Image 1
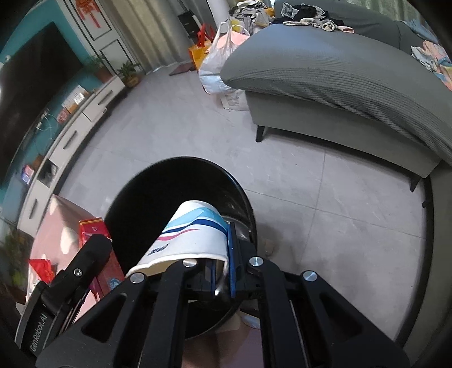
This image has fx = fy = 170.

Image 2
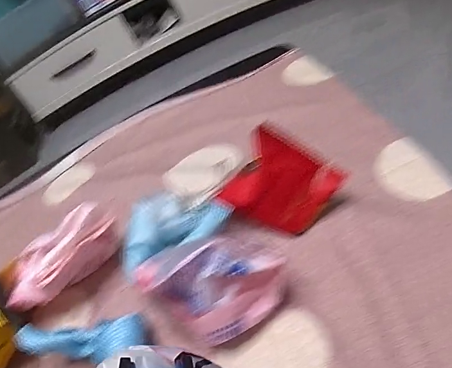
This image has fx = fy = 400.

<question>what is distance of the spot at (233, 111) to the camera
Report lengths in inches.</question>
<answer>17.1</answer>
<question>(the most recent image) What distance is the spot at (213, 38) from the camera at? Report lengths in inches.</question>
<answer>71.8</answer>
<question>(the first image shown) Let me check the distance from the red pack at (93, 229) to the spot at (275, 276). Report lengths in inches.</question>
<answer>5.3</answer>
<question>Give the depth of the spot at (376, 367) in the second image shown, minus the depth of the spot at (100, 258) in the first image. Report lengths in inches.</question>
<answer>4.0</answer>
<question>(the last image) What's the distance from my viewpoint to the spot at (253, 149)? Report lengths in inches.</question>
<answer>14.5</answer>
